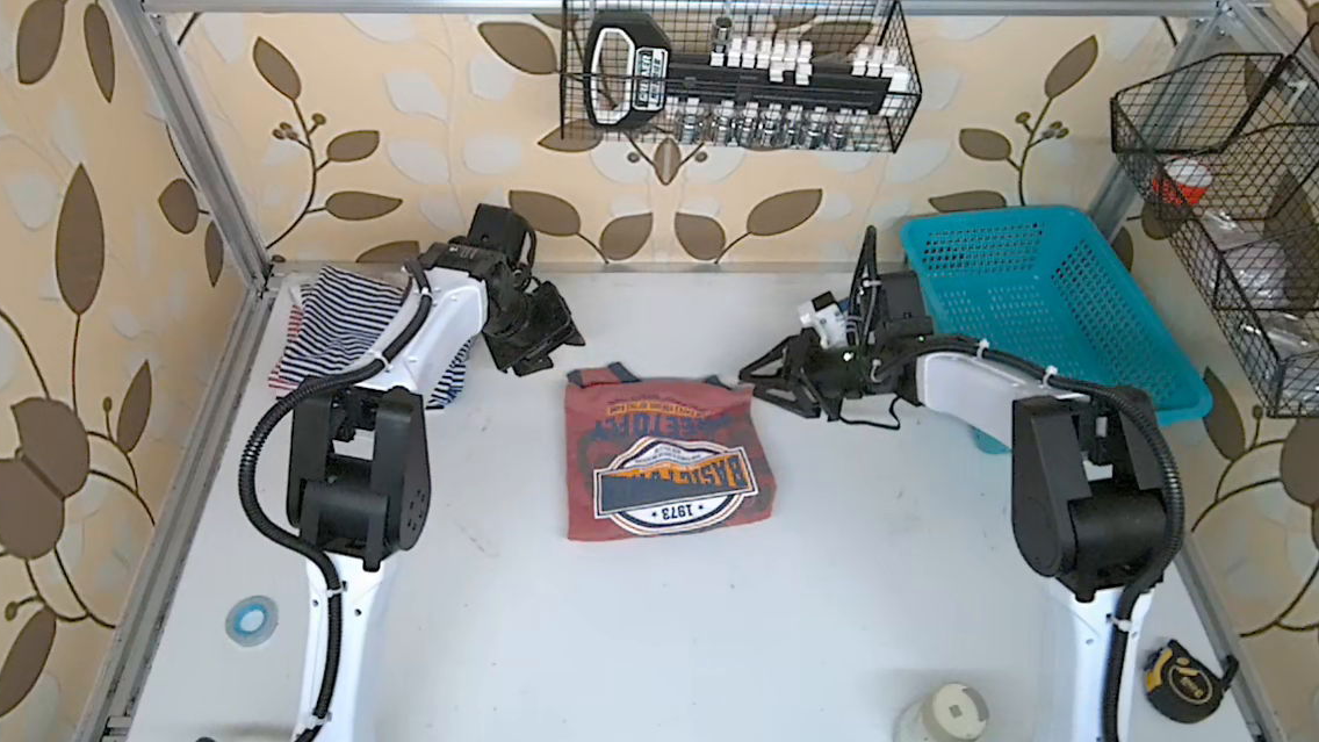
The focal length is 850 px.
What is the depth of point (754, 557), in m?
0.95
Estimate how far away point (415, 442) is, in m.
0.64
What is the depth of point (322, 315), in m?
1.08
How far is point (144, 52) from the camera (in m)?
0.97
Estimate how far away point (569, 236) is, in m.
1.23
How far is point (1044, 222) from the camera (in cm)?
117.4
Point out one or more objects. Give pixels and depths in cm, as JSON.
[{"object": "black socket tool set", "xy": [747, 91], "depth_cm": 84.5}, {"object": "blue tape roll", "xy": [254, 619], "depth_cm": 90.3}]
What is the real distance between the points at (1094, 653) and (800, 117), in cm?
55.3
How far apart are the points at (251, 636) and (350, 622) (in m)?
0.33
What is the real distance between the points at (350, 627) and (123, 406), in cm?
49.1
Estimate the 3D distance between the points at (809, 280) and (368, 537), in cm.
78.5
